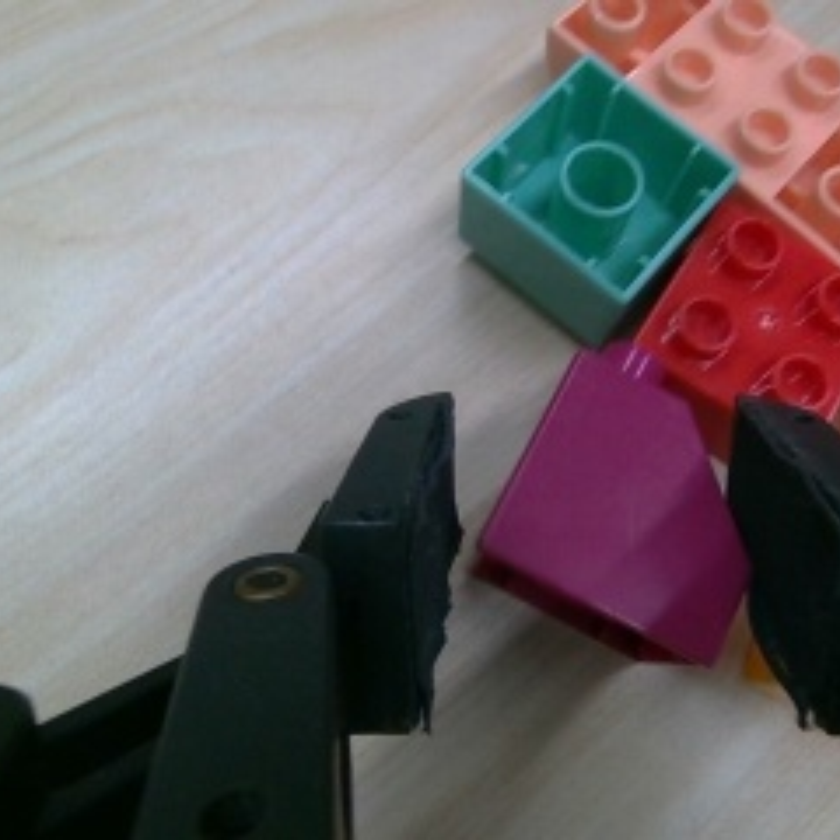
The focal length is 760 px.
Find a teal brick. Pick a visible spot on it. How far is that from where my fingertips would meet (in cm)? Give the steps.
Where the fingertips would meet: pixel (592, 470), depth ≈ 11.4 cm
Teal brick: pixel (596, 183), depth ≈ 12.4 cm
Ahead = object depth - fingertip depth = 12.4 - 11.4 = 1.0 cm
Right of the fingertips ≈ 0.2 cm
Down from the fingertips ≈ -4.6 cm
Total distance = √(ahead² + right² + down²) = √(1.0² + 0.2² + (-4.6)²) = 4.7 cm
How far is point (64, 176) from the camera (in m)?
0.131
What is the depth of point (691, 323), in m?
0.113
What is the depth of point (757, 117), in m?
0.124
